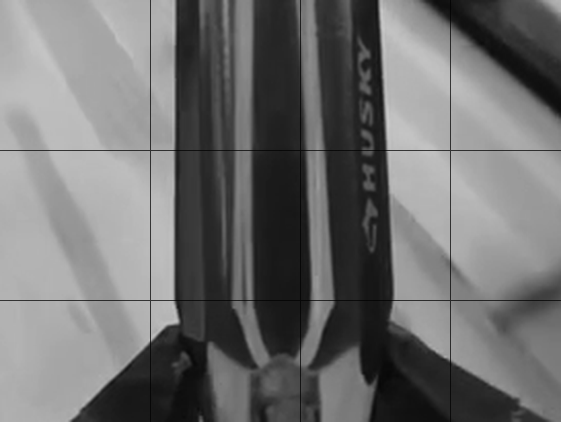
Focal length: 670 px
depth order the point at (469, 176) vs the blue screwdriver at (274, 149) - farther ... The point at (469, 176).
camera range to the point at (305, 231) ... 0.081 metres.
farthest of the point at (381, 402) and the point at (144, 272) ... The point at (144, 272).
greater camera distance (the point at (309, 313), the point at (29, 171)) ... The point at (29, 171).
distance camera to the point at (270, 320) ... 0.081 metres.
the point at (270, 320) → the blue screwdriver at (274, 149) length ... 0.021 metres.
